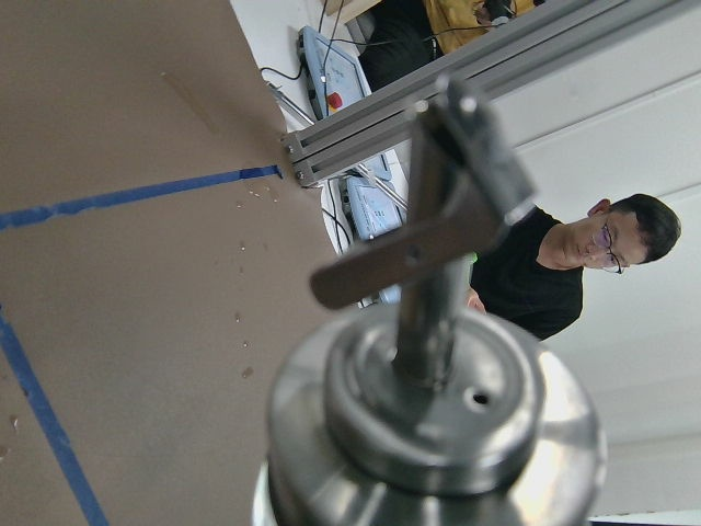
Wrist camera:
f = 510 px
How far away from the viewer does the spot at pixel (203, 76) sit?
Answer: That's 521 mm.
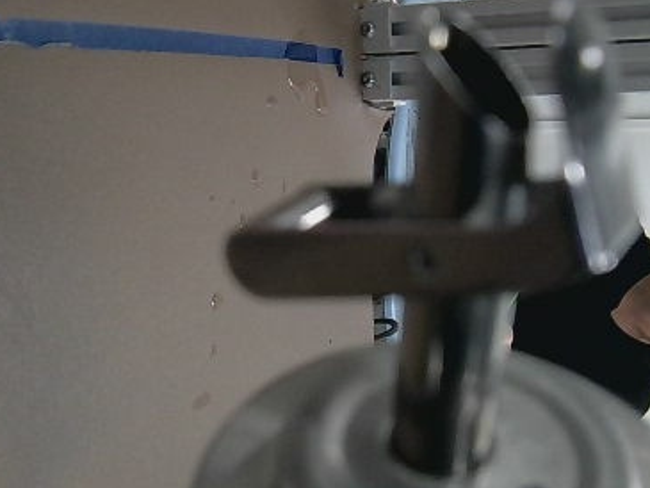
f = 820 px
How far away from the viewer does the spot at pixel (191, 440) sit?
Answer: That's 400 mm.
